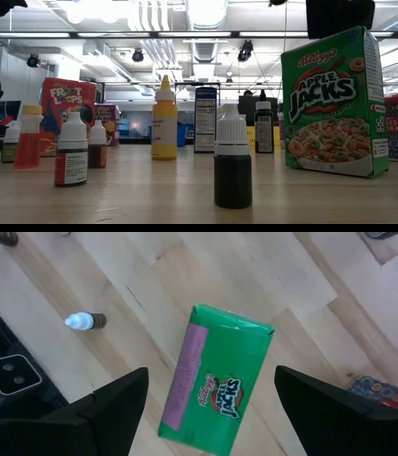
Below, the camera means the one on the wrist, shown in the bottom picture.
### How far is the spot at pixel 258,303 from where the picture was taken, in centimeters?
20.8

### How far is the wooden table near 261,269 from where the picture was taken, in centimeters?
20.4

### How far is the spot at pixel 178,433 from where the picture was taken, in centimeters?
10.1

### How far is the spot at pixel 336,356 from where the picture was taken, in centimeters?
20.4

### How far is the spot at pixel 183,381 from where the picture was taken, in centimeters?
9.9

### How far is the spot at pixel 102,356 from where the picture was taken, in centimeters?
23.9

